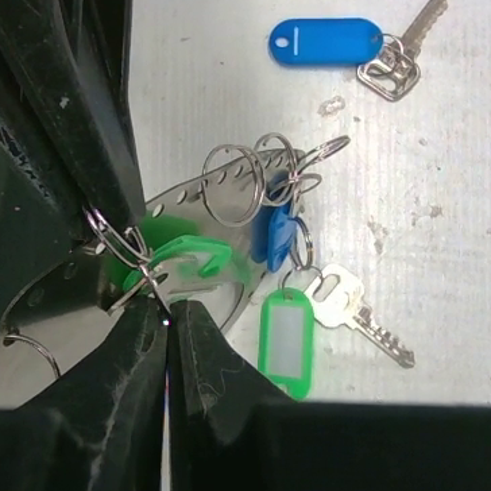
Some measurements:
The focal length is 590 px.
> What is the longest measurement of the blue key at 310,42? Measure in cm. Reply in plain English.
I'd put the blue key at 310,42 at 5.0cm.
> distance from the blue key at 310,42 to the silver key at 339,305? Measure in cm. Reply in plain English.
approx 11.6cm
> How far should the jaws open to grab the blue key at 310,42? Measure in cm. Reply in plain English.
About 2.1cm.
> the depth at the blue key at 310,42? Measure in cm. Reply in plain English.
25.8cm or so.
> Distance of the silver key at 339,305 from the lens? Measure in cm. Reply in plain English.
Somewhere near 24.9cm.
